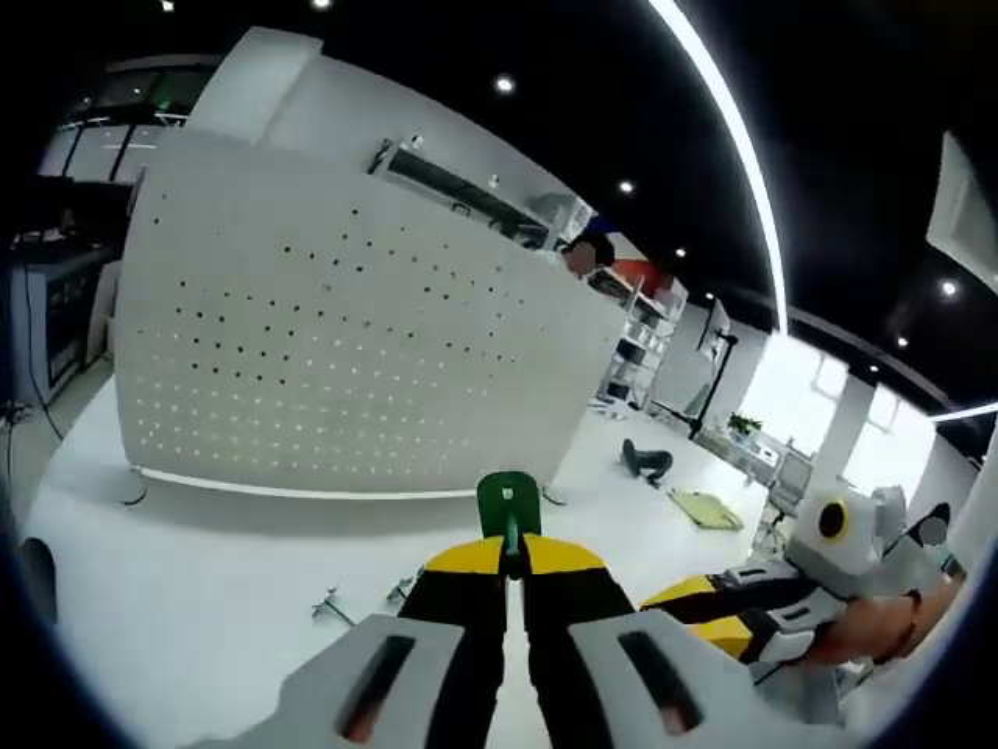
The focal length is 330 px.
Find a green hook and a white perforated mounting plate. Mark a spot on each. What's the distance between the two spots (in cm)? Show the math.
Green hook: at (506, 503), depth ≈ 12.6 cm
White perforated mounting plate: at (343, 375), depth ≈ 32.1 cm
Offset across the image ≈ 18.2 cm
Depth offset = 32.1 − 12.6 = 19.5 cm
Straight-line distance = √(offset across the image² + depth offset²) = √(18.2² + 19.5²) = 26.7 cm
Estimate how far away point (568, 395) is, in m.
0.552
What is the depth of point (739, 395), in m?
4.396
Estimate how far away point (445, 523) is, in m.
0.422
